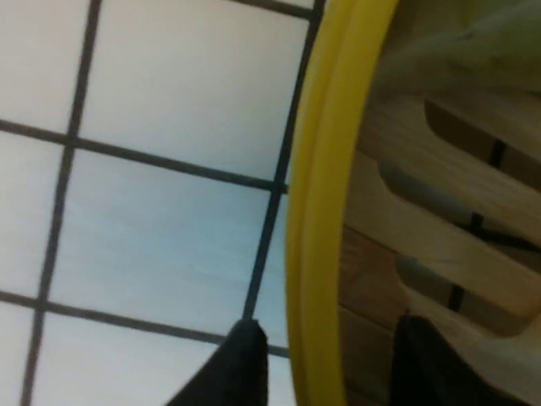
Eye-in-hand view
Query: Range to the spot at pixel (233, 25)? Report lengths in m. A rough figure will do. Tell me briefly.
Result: The distance from the camera to the spot at pixel (233, 25) is 0.13m.
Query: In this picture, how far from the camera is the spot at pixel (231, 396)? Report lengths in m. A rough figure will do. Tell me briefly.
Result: Seen from the camera, the spot at pixel (231, 396) lies at a depth of 0.09m.
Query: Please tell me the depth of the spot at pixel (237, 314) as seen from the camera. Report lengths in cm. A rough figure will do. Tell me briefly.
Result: The distance between the lens and the spot at pixel (237, 314) is 14cm.
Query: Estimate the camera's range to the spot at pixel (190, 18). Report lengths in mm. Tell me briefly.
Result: Seen from the camera, the spot at pixel (190, 18) lies at a depth of 130mm.
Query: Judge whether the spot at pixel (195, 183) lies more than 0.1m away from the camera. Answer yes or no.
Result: Yes
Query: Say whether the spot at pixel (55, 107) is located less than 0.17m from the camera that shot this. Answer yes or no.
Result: Yes
